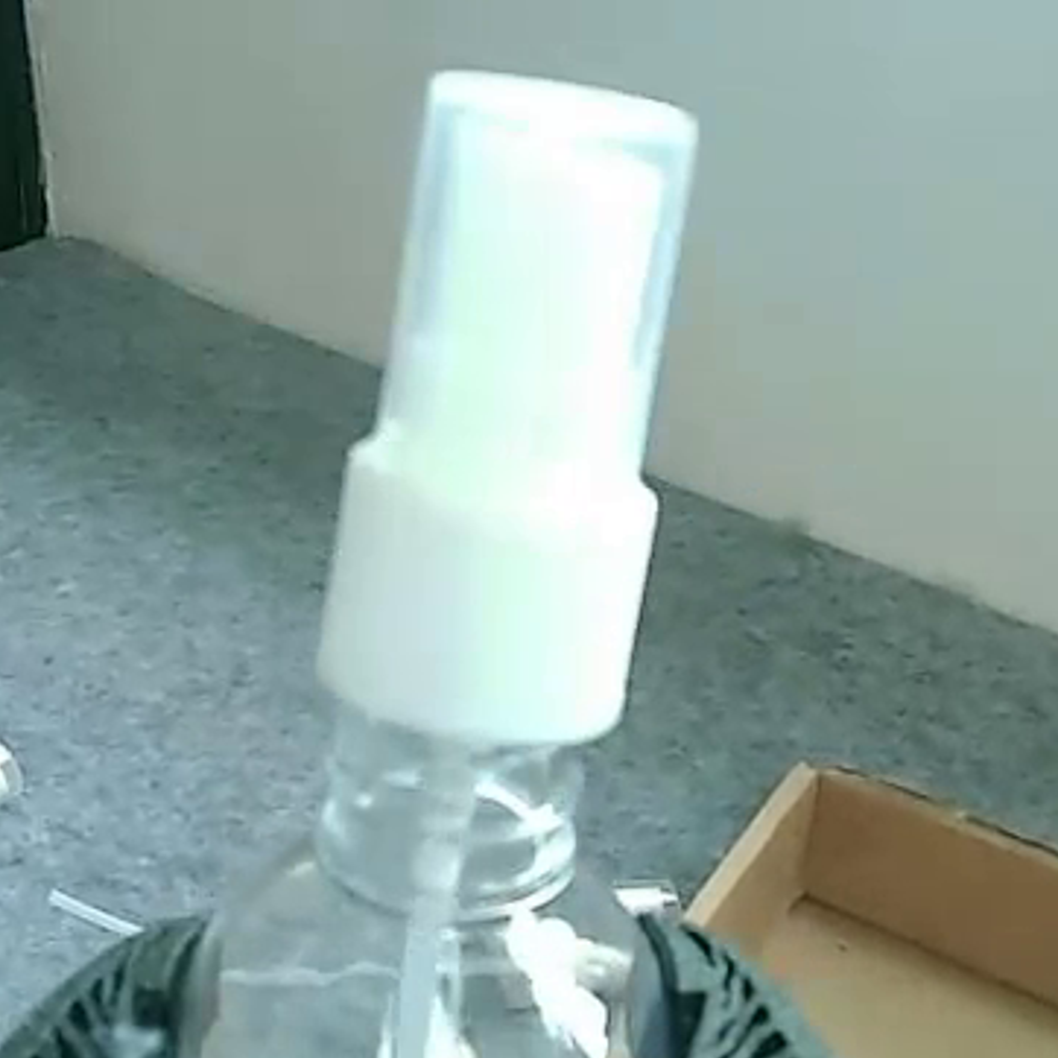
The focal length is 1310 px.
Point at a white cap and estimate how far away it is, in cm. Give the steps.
Position in the image: (498, 524)
Endpoints: (385, 390), (645, 433)
Span in the image = sqrt((645 - 385)**2 + (433 - 390)**2) = 264 px
True span ~ 1.8 cm
Depth = focal length * true span / span in the image = 1310 * 1.8 / 264 = 8.9 cm
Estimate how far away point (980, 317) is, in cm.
43.5
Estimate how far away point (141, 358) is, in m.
0.599
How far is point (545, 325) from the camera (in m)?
0.083
